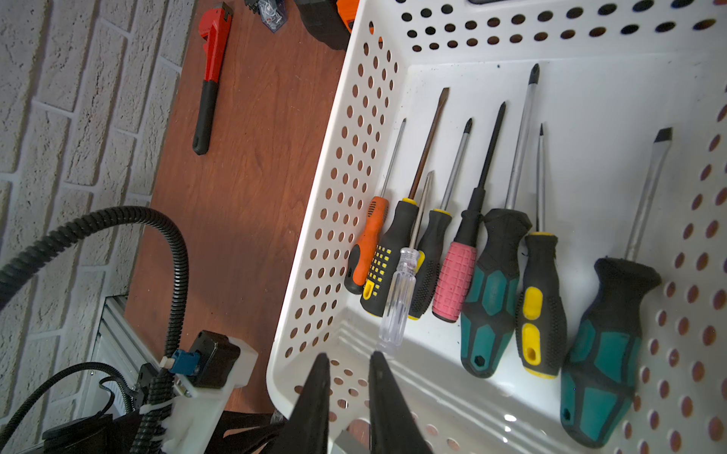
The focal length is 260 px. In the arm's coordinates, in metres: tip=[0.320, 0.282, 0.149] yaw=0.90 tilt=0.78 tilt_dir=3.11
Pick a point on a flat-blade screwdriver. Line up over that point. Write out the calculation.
Flat-blade screwdriver: at (395, 240)
Where the gripper would land: (424, 310)
Gap right in the picture ≈ -0.021 m
Gap up in the picture ≈ 0.051 m
Picture right, in the arm's axes = (cos(yaw), sin(yaw)) = (cos(0.90), sin(0.90)) = (0.622, 0.783)
Picture up, in the arm's axes = (-sin(yaw), cos(yaw)) = (-0.783, 0.622)
Move = gap right × picture right + gap up × picture up = -0.021 × (0.622, 0.783) + 0.051 × (-0.783, 0.622) = (-0.053, 0.015) m
Target = tip + move = (0.320, 0.282) + (-0.053, 0.015) = (0.267, 0.297) m
Length of the move = √((-0.053)² + 0.015²) = 0.055 m
Lined up before moving (within 0.02 m)? 0.055 ≥ 0.02, so no
